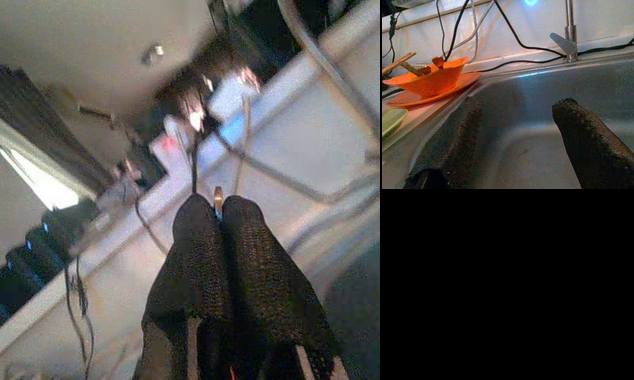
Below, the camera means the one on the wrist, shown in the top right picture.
1. Quick one: depth of the orange plate @ x=405, y=98? (Unit: cm) Roughly is fine.
38
2. What's the depth of the spot at pixel x=547, y=82 in this frame? (Unit: cm) Roughly is fine.
40
3. Of the spot at pixel x=534, y=31 and the orange bowl @ x=433, y=78, which has the smaller depth?
orange bowl @ x=433, y=78
